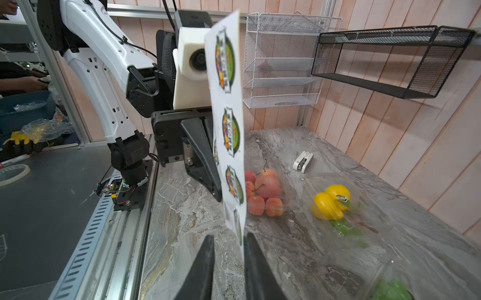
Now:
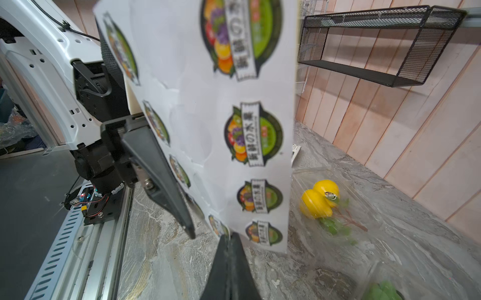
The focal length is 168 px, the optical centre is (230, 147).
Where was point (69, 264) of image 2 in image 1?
[101, 242]
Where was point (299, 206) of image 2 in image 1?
[311, 208]
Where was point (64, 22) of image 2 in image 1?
[123, 37]
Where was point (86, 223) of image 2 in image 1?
[115, 209]
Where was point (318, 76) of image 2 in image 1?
[332, 88]
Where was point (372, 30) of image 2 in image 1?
[385, 47]
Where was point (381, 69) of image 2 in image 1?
[394, 82]
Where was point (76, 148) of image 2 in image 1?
[114, 141]
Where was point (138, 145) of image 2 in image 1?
[189, 128]
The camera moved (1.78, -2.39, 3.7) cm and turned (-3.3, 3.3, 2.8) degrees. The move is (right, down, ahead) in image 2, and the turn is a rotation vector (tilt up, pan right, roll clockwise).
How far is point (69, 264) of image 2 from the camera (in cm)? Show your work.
Match in image 1: (101, 242)
Lens distortion: small, but non-square pixels can throw off triangulation
Depth by eye ≈ 32.3 cm
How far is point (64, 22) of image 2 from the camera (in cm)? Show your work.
Match in image 1: (123, 37)
Lens distortion: small, but non-square pixels can throw off triangulation
Depth by eye ≈ 23.0 cm
